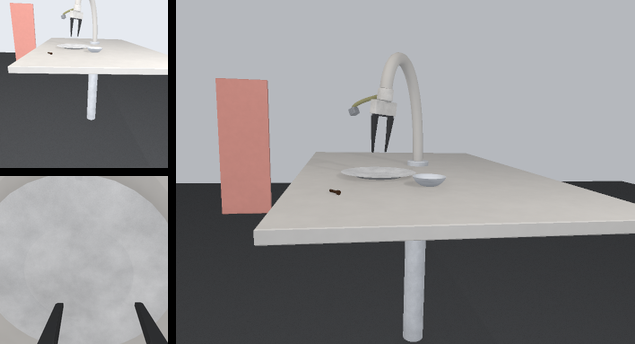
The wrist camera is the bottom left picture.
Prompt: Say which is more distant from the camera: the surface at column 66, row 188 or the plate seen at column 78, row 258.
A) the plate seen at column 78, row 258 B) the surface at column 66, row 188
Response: A

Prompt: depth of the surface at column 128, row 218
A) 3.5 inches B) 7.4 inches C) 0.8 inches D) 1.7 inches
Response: B

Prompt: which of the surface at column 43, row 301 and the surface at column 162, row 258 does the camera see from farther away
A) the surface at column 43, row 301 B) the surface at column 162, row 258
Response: A

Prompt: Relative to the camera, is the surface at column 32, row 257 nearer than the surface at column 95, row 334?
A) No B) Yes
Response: B

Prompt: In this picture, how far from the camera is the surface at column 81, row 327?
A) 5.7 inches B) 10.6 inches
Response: B

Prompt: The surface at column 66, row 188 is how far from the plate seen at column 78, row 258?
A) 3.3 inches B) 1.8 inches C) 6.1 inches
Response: A

